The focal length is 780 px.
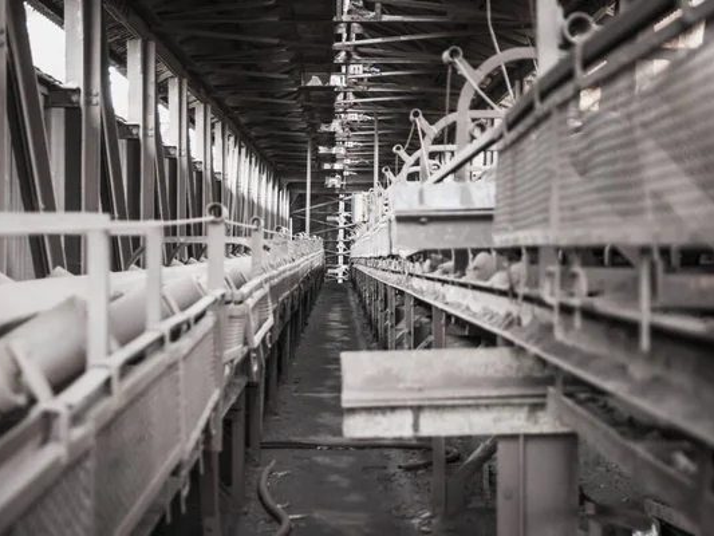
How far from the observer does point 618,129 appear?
2066 mm

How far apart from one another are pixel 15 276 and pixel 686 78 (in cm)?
480

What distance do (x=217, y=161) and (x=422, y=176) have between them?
31.0 feet

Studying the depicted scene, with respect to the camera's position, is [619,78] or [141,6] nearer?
[619,78]

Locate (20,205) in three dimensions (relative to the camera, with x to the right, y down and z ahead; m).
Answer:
(-2.61, -0.48, 5.99)

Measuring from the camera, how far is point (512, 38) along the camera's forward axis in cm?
1090

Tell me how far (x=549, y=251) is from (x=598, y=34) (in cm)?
85

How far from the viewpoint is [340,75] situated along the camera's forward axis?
1390 cm

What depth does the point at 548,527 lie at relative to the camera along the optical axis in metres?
3.13

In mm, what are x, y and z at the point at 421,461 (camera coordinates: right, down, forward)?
(628, 1892, 7595)

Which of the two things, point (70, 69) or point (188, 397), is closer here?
point (188, 397)

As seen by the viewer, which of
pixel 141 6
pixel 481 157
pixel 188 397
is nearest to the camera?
pixel 188 397

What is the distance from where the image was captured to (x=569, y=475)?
10.5 feet

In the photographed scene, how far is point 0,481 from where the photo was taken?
1.54m

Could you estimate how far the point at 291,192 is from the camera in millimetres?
31905

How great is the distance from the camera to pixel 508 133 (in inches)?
131

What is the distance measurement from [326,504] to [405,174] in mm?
4783

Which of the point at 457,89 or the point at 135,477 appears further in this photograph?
the point at 457,89

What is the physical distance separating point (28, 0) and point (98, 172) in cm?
187

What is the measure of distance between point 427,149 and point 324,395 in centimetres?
466

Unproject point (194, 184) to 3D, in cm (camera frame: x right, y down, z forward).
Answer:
(-264, -136, 1262)

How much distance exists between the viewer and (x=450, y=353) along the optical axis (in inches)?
132

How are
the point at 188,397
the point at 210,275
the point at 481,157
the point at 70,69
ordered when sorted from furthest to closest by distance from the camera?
1. the point at 481,157
2. the point at 70,69
3. the point at 210,275
4. the point at 188,397
